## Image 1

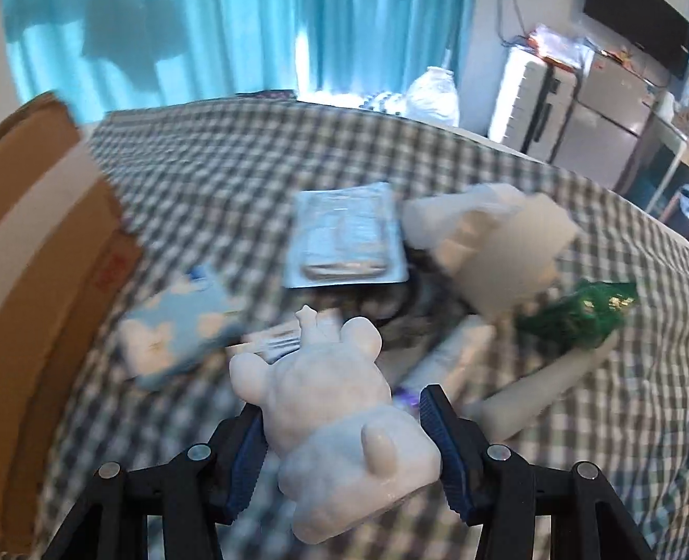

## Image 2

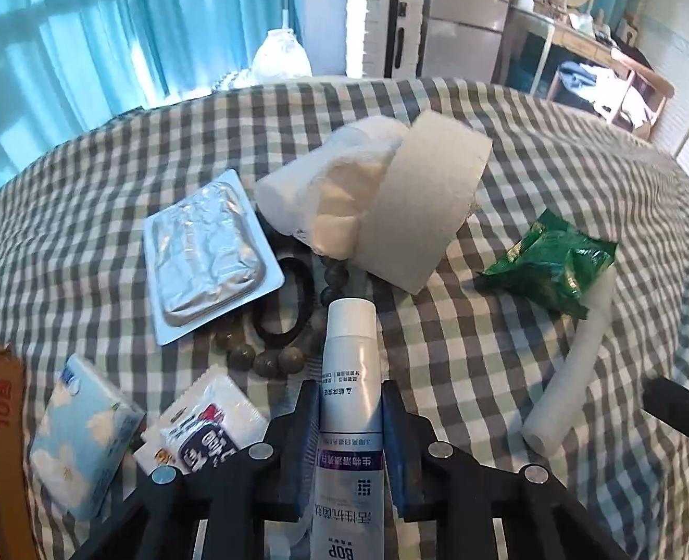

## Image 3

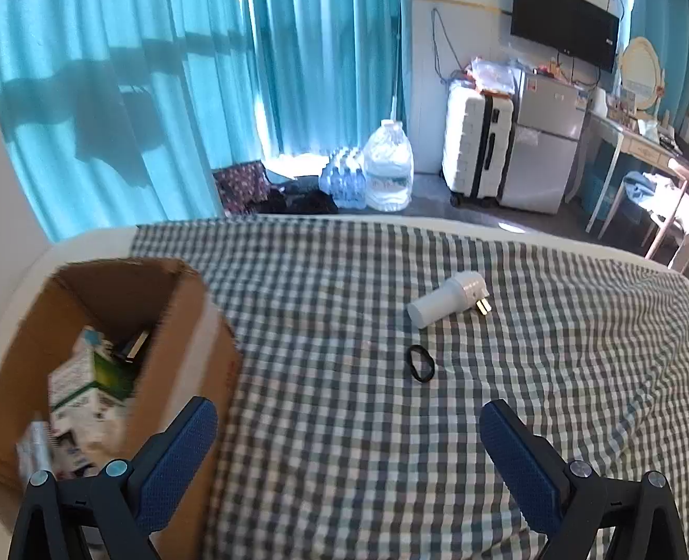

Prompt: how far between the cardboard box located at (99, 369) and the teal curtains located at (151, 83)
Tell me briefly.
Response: roughly 110.7 centimetres

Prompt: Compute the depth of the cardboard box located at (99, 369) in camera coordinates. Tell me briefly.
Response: Roughly 24.1 centimetres from the viewpoint.

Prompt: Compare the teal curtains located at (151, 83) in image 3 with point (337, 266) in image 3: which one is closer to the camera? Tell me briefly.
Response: Looks like point (337, 266) in image 3.

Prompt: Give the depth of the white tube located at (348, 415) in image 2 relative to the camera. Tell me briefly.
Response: Somewhere near 10.3 centimetres.

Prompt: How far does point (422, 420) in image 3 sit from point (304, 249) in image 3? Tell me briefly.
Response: Around 26.7 centimetres.

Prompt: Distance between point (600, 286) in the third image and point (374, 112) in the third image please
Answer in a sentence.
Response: They're about 180.1 centimetres apart.

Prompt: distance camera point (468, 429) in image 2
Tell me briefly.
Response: 11.9 centimetres from the camera.

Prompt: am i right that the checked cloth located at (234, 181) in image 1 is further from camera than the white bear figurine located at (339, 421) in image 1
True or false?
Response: True.

